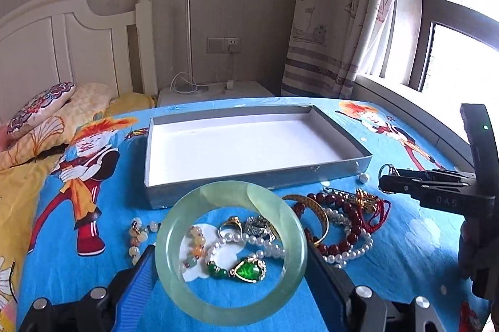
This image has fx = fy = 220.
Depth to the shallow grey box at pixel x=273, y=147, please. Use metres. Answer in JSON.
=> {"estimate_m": 0.317}
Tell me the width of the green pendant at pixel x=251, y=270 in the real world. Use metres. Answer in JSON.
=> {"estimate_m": 0.024}
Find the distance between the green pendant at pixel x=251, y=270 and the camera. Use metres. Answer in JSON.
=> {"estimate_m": 0.173}
